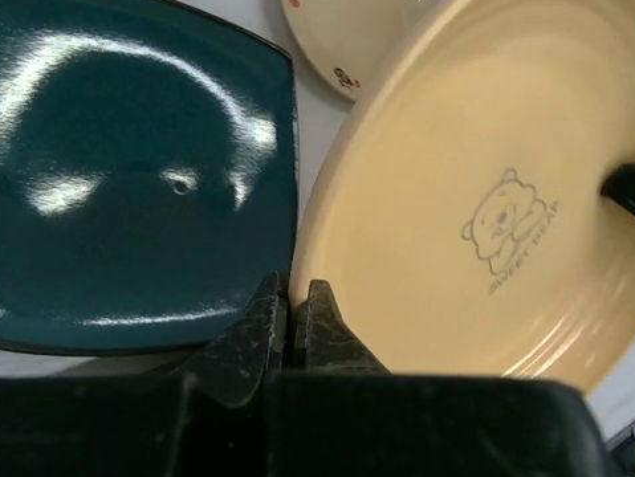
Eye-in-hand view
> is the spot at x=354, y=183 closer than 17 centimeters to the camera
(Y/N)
Y.
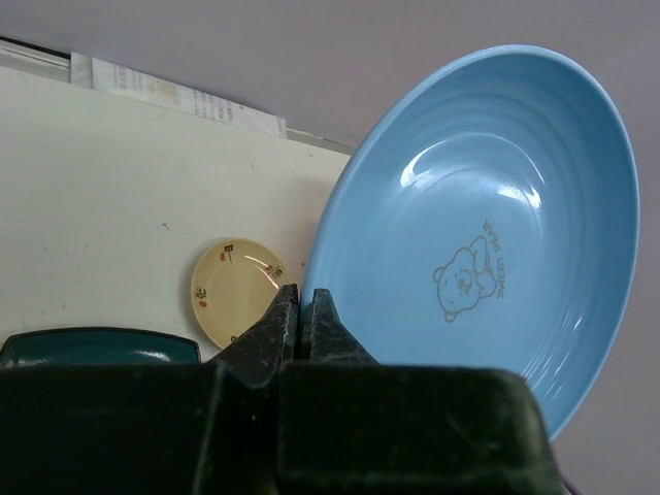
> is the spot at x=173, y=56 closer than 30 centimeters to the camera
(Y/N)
N.
